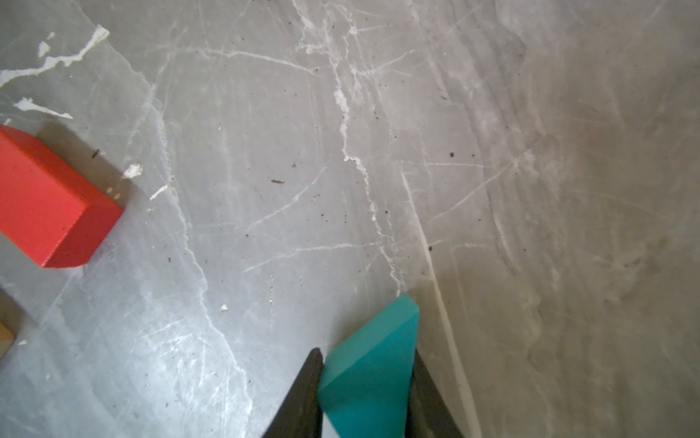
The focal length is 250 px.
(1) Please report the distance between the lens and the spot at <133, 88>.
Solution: ~5 inches
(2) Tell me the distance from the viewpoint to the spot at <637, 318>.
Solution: ~4 inches
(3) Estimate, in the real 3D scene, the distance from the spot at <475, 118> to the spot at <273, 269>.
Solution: ~4 inches
